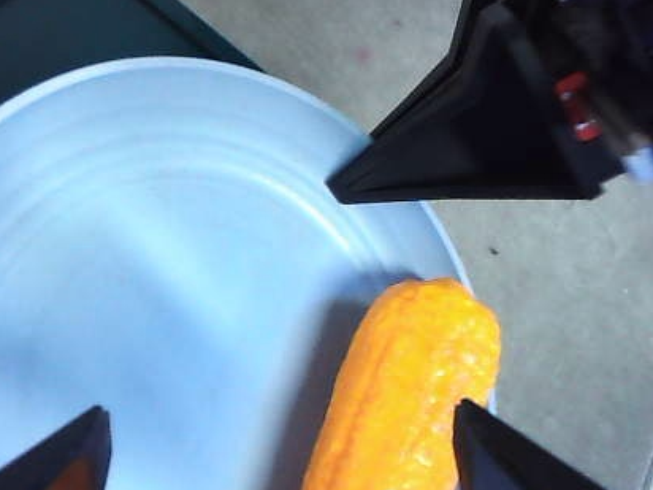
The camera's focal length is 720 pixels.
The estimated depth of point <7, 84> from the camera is 13.1 inches.
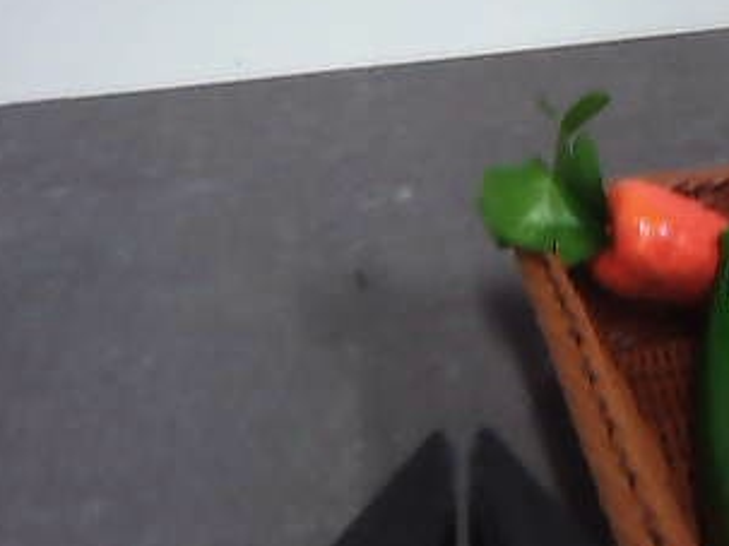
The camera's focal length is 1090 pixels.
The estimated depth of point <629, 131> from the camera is 24.4 inches.
